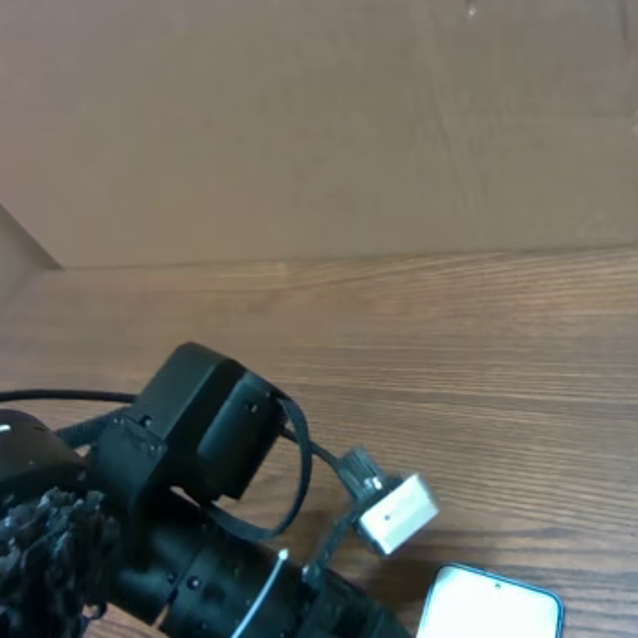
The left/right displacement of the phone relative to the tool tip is 2.2 inches to the right.
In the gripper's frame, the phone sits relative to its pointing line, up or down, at 9.3 inches down.
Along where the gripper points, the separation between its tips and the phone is 6.9 inches.
